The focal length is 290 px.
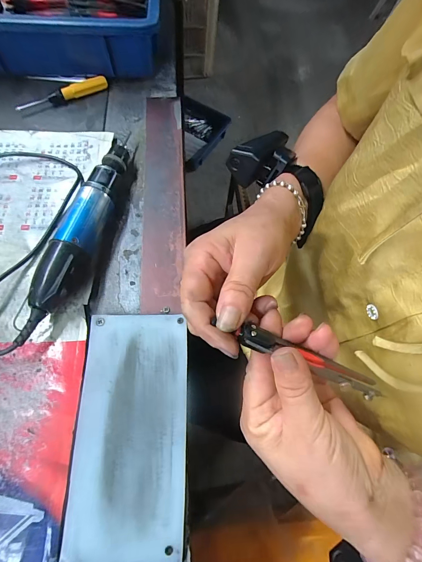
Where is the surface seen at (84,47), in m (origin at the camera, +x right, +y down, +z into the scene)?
(-0.167, -0.308, 0.386)

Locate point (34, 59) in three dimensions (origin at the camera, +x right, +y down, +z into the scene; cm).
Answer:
(-24.5, -30.9, 40.6)

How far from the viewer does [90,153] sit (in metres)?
0.37

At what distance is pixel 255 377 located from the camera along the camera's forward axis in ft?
0.65

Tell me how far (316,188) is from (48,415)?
1.027 ft

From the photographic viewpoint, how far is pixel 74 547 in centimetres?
22.2

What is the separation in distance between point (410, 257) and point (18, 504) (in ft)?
1.15

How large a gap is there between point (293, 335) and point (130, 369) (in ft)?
0.51

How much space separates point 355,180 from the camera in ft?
0.69

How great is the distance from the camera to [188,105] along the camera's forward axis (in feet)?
4.13

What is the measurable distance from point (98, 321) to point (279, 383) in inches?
7.42

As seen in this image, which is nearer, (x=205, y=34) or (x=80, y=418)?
(x=80, y=418)

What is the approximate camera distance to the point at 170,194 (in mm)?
356

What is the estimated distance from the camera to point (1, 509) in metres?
0.23

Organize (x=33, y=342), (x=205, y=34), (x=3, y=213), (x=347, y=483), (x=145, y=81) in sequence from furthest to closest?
1. (x=205, y=34)
2. (x=145, y=81)
3. (x=3, y=213)
4. (x=33, y=342)
5. (x=347, y=483)

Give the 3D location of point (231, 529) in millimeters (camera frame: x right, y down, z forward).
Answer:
(37, 446, 525)

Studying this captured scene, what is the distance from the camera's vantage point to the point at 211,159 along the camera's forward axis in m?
1.18

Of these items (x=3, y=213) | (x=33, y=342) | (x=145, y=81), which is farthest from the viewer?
(x=145, y=81)

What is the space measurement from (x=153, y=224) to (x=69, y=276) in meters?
0.11

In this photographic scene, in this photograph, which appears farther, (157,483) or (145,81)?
(145,81)

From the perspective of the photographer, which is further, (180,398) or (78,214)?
(78,214)

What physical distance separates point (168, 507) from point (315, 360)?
16.9 cm

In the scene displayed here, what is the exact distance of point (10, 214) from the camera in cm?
34.1
